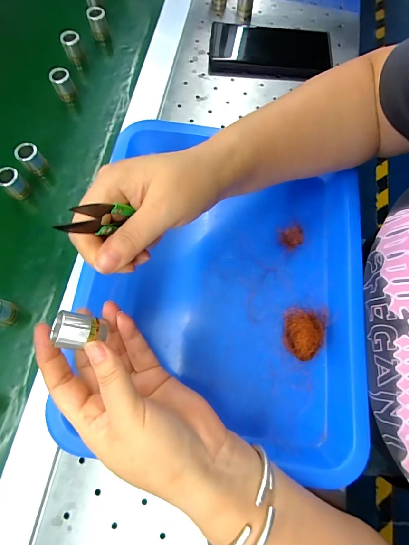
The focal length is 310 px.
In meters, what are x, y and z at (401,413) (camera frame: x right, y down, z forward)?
(0.138, 0.099, 0.216)

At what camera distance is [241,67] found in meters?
0.403

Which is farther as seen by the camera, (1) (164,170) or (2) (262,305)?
(2) (262,305)

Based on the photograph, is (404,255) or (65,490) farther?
(65,490)

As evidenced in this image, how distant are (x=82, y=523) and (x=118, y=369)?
15.7cm

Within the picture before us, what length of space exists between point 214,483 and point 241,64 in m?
0.453

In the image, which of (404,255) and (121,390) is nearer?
(121,390)

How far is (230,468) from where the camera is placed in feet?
0.629

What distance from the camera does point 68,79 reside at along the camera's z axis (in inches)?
14.81

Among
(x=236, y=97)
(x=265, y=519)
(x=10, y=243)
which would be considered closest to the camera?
(x=265, y=519)

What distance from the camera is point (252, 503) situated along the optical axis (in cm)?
18.6

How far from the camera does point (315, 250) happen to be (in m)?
0.314

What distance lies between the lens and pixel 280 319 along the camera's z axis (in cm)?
29.6

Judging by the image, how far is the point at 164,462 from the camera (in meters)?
0.174

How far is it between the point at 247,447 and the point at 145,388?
0.266 feet

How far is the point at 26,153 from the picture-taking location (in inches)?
13.30

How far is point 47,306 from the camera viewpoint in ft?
1.024

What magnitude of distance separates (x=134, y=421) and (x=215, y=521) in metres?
0.074

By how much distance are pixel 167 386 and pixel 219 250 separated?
0.487ft

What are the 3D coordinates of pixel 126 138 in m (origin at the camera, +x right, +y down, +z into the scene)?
(-0.085, -0.147, 0.337)

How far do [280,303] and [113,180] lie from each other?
7.61 inches

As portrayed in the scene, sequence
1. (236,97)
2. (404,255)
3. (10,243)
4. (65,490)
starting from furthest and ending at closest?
(236,97), (10,243), (65,490), (404,255)

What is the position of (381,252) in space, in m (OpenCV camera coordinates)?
(0.149, -0.017, 0.258)
